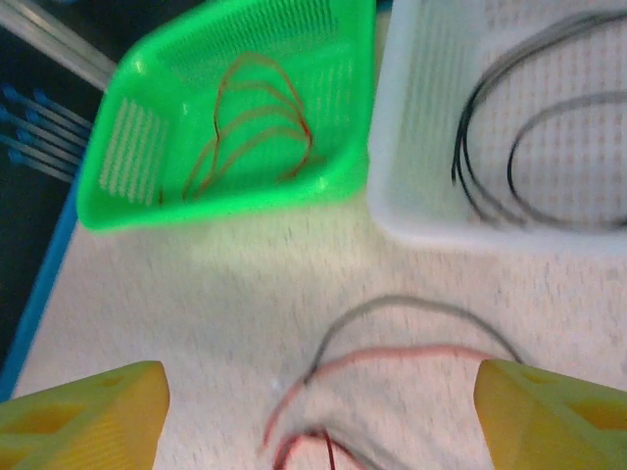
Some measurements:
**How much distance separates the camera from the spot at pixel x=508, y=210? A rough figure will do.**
30 centimeters

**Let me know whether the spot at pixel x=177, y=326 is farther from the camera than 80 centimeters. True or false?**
false

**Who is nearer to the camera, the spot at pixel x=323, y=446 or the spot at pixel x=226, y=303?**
the spot at pixel x=323, y=446

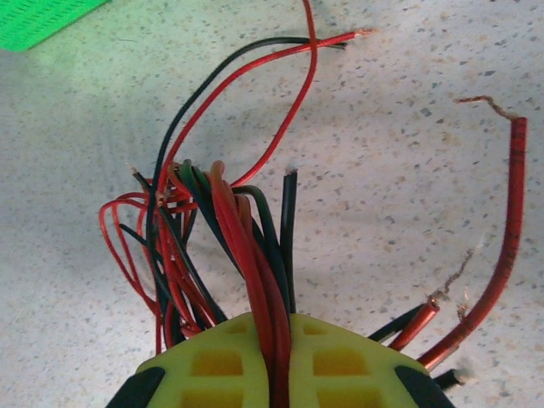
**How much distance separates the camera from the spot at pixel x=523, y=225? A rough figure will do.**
13 centimeters

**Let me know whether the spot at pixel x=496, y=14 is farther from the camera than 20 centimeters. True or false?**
false

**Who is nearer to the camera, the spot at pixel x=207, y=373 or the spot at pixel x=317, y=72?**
the spot at pixel x=207, y=373

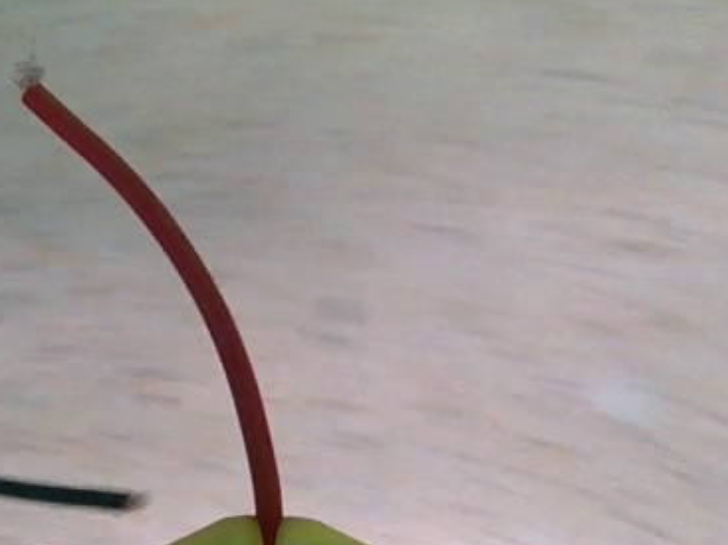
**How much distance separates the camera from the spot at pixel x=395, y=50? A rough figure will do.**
15 centimeters

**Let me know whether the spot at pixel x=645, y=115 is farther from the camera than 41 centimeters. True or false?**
false

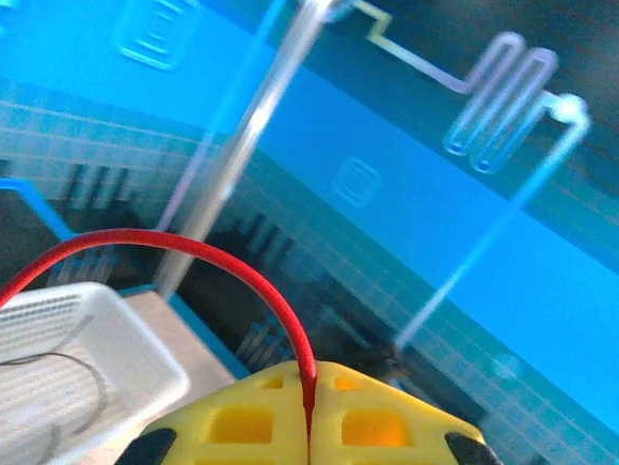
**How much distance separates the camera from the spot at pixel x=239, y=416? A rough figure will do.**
7 centimeters

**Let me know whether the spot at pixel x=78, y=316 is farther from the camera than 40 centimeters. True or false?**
true

